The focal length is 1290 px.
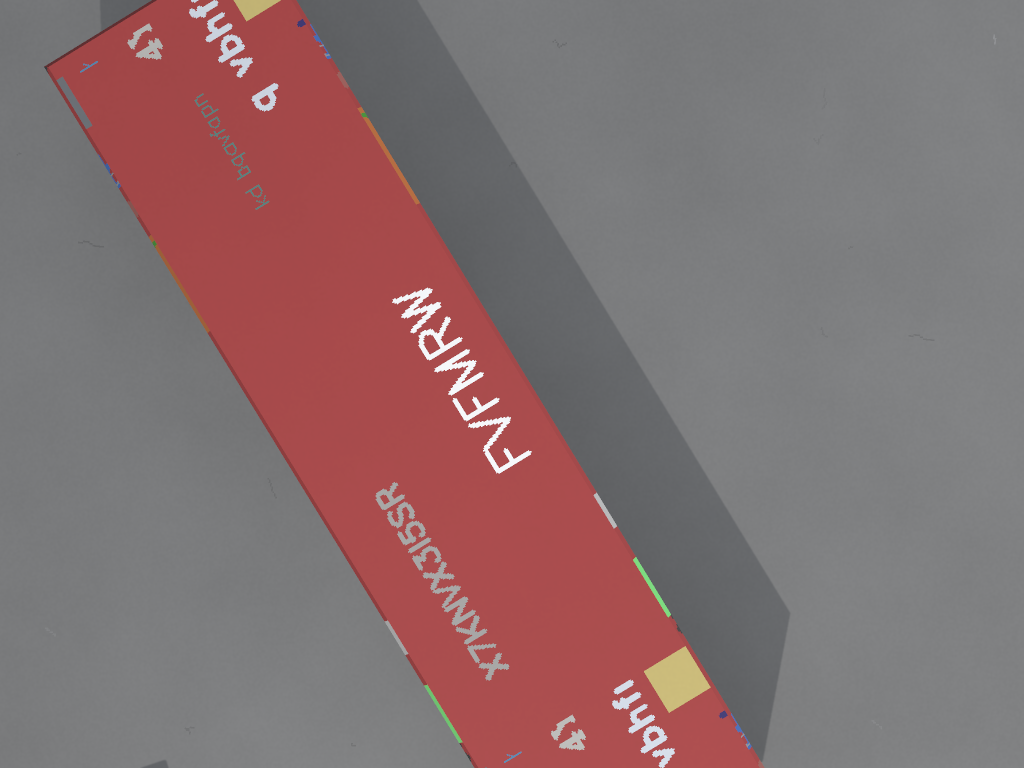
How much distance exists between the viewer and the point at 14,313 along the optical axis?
278mm

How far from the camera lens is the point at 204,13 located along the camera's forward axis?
241 mm

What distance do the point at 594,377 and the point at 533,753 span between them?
8.0 centimetres

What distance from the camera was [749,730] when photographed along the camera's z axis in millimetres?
280

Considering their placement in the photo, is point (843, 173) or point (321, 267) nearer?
point (321, 267)

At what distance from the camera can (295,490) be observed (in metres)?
0.279

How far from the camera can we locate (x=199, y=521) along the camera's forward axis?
10.99 inches

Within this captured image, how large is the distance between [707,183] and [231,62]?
103 mm

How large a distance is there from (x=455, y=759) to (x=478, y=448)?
0.079 metres

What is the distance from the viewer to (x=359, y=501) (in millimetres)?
243

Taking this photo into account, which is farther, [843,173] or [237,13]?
[843,173]

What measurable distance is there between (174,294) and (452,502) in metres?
0.082

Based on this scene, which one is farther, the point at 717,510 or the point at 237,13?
the point at 717,510

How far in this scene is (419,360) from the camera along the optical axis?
0.242 metres

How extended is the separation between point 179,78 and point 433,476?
8.8 centimetres

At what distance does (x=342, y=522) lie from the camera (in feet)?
0.796

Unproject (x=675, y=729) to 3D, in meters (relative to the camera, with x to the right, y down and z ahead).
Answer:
(0.031, 0.065, 0.243)

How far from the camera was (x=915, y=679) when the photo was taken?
28.0 centimetres

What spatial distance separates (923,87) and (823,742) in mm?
143

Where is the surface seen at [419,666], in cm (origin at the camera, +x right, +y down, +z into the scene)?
(-1.7, 5.3, 24.3)

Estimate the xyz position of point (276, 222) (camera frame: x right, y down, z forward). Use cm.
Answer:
(-4.4, -3.0, 24.2)
